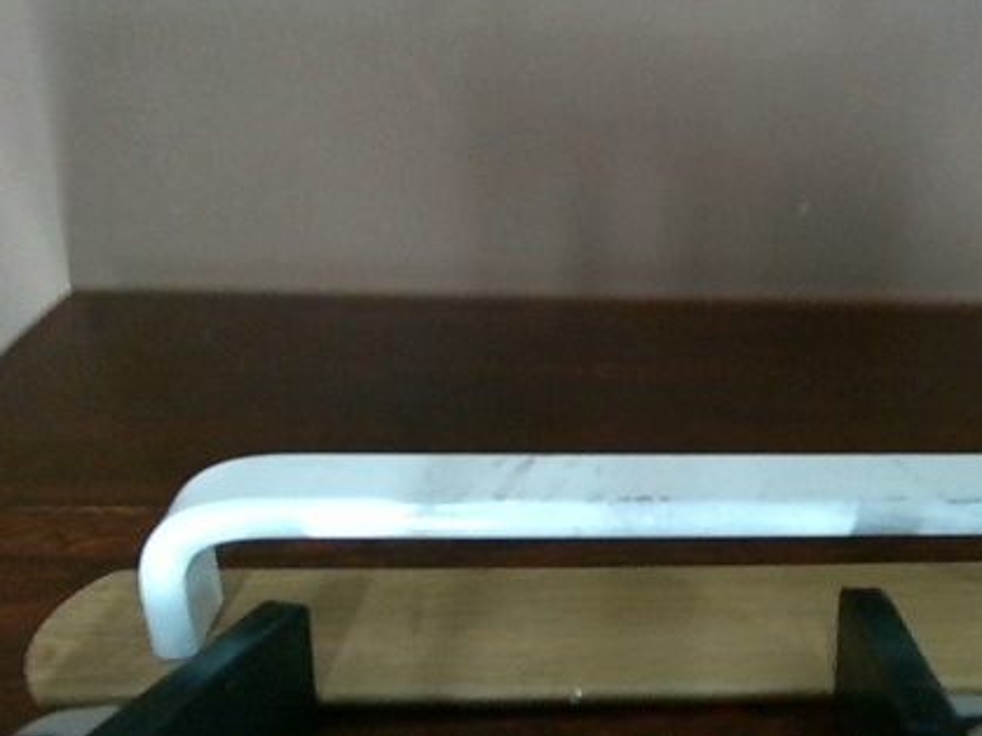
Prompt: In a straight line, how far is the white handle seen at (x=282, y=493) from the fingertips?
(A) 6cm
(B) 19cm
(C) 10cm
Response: A

